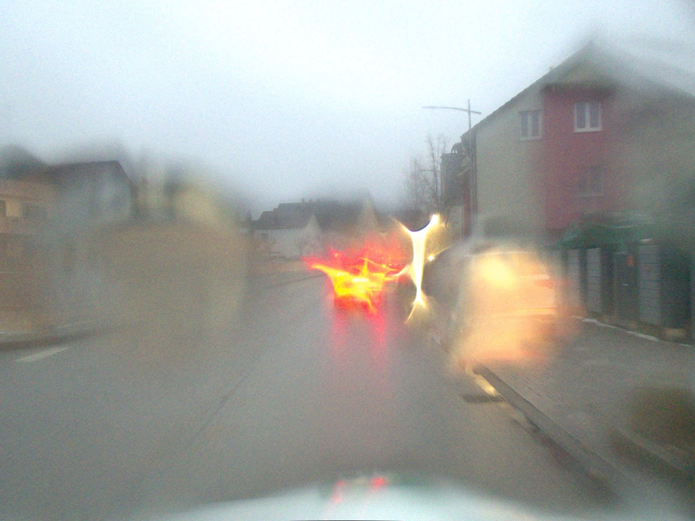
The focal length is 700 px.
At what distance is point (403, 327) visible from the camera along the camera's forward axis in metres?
16.7

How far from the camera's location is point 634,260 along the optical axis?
44.6ft

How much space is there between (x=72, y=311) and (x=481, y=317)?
26.2ft

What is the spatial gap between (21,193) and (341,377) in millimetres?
50803

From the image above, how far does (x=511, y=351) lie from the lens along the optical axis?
1287 centimetres

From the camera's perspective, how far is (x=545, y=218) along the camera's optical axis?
3291cm

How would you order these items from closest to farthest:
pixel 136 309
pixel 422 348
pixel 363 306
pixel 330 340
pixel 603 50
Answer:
1. pixel 603 50
2. pixel 422 348
3. pixel 330 340
4. pixel 136 309
5. pixel 363 306

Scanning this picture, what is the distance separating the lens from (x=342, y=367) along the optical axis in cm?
1012

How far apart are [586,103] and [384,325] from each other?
15.3 metres

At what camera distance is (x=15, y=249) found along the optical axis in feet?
173

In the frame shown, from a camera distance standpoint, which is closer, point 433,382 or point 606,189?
point 433,382

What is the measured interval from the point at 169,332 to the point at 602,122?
75.2ft

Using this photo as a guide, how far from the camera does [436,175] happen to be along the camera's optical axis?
82.7 feet

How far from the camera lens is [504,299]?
42.8ft

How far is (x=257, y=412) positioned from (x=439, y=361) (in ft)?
14.3

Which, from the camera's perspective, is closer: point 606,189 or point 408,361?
point 408,361

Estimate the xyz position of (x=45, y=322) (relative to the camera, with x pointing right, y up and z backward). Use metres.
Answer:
(-5.55, -1.09, -12.85)

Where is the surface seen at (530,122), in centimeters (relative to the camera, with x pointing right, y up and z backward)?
(862, 623, -3316)

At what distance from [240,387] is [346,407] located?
1.63m

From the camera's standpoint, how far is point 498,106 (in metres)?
33.2

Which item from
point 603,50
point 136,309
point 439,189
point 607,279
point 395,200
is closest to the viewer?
point 603,50

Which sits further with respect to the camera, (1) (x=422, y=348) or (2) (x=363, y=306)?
(2) (x=363, y=306)

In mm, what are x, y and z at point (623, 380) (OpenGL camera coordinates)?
(3425, -1412, -8733)
